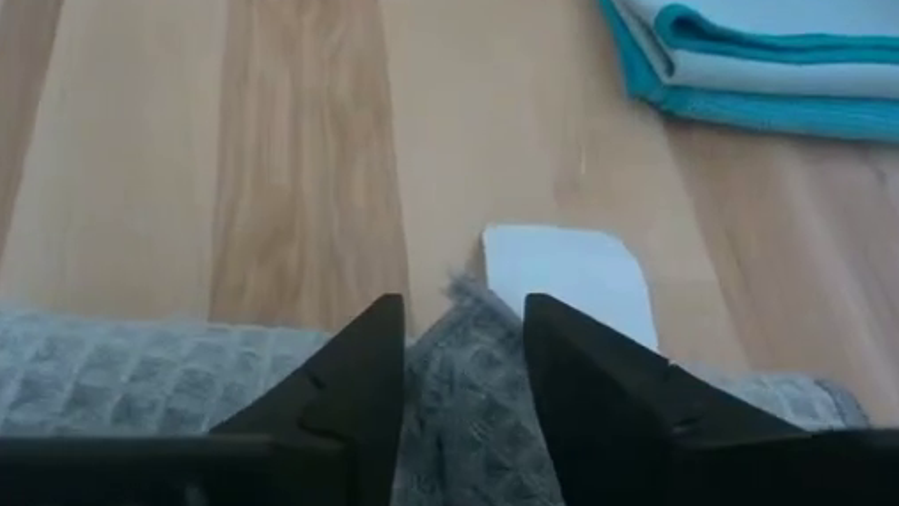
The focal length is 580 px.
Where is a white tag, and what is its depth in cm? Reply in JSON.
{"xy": [564, 277], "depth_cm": 14.7}
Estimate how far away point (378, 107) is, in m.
0.164
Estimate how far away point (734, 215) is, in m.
0.171
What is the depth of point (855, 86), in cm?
18.2
